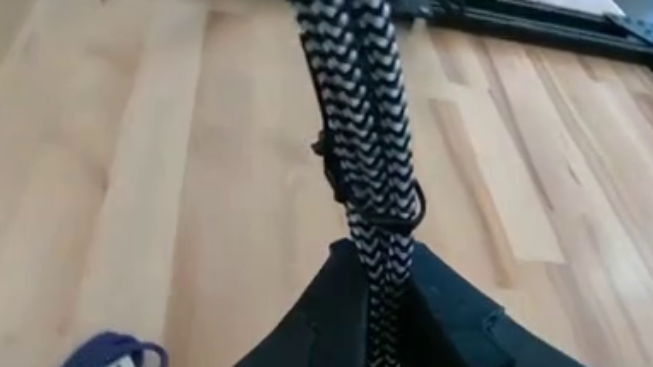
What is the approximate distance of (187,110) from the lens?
1.352 feet

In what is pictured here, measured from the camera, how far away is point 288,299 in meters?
0.323

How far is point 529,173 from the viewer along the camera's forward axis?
46.2 cm

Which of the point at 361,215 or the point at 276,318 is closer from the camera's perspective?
the point at 361,215

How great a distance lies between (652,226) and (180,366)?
388mm

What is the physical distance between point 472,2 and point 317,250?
1.363ft

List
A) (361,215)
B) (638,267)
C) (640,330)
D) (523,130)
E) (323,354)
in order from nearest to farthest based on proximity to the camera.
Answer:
(323,354) → (361,215) → (640,330) → (638,267) → (523,130)

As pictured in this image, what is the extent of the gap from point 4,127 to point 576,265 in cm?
40.5

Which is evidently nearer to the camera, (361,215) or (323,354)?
(323,354)

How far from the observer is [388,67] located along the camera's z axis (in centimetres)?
7.8

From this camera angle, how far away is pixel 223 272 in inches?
12.78

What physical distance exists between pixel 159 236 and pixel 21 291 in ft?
0.252

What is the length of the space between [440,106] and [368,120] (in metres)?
0.430

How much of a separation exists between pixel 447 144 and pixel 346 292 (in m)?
0.395

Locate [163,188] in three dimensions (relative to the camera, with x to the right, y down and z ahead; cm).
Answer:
(-10.5, 0.3, 35.6)

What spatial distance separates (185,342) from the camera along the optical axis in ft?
0.952

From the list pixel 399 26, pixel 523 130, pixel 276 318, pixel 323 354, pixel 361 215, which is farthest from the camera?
pixel 399 26

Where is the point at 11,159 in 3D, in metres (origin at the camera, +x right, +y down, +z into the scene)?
(-0.196, -0.015, 0.343)

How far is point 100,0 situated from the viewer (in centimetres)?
47.9

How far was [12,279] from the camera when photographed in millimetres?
290

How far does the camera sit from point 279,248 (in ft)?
1.135

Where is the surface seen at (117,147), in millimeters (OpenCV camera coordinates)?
(-140, -24, 370)

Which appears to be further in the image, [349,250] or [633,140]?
[633,140]
